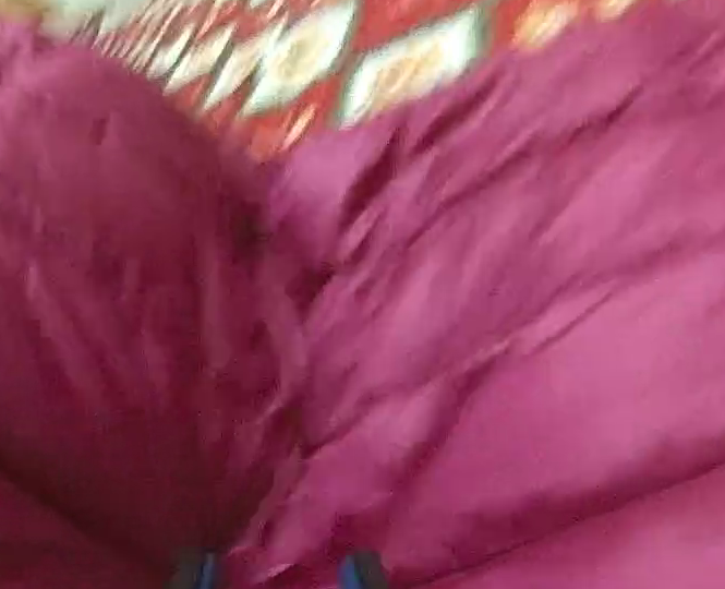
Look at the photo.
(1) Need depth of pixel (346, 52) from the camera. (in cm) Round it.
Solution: ~37 cm
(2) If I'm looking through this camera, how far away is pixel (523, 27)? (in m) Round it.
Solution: ~0.27 m
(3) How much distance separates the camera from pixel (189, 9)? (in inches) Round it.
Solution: ~33 in
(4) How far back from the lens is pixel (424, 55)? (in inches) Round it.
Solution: ~12 in
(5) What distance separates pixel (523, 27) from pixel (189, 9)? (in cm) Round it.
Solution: ~68 cm
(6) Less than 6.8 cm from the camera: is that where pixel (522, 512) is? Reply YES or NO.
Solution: NO
